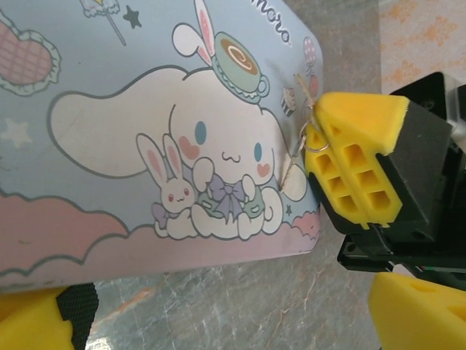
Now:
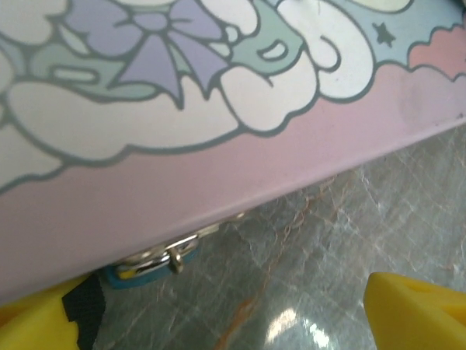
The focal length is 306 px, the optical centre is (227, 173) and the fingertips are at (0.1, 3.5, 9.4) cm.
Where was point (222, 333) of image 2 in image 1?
[126, 301]
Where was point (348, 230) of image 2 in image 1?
[217, 275]
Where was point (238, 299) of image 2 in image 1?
[143, 284]
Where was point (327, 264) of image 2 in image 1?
[197, 289]
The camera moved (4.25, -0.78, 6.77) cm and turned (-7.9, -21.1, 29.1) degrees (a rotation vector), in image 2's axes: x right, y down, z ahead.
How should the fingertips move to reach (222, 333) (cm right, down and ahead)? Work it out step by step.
Match in image 1: (126, 301)
Lens distortion: small
With the camera's turn undone = (126, 301) rotated by (7.9, 21.1, -29.1) degrees = (299, 257)
Parallax in x = 299 - 222 = 77 px
Pixels from centre = 299 - 227 = 72 px
Depth = (focal length · move right - pixels from centre · move ahead) / parallax = (306 · 4.25 - 72 · 6.77) / 77 = (1300.5 - 487.44) / 77 = 813.06 / 77 = 10.6 cm
Right of the camera = (x - centre x) · depth / focal length = (222 - 227) · 10.6 / 306 = -0.2 cm
Down from the camera = (y - centre y) · depth / focal length = (333 - 173) · 10.6 / 306 = 5.5 cm
Offset = (right, down, depth) - fingertips = (-0.2, 5.5, 10.6) - (0.1, 3.5, 9.4) = (-0.3, 2.0, 1.2) cm
If I closed now, would that point be between the fingertips? no
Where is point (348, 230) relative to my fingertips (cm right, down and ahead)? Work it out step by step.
Match in image 1: (217, 275)
Lens distortion: small
With the camera's turn undone = (217, 275) rotated by (7.9, 21.1, -29.1) degrees = (372, 200)
Parallax in y = 200 - 230 = -30 px
Pixels from centre = 200 - 173 = 27 px
Depth = (focal length · move down - pixels from centre · move ahead) / parallax = (306 · (-0.78) - 27 · 6.77) / (-30) = (-238.68 - 182.79) / (-30) = -421.47 / (-30) = 14.0 cm
Right of the camera = (x - centre x) · depth / focal length = (348 - 227) · 14.0 / 306 = 5.5 cm
Down from the camera = (y - centre y) · depth / focal length = (230 - 173) · 14.0 / 306 = 2.6 cm
Offset = (right, down, depth) - fingertips = (5.5, 2.6, 14.0) - (0.1, 3.5, 9.4) = (5.4, -0.9, 4.6) cm
If I closed now, would that point be between the fingertips? no
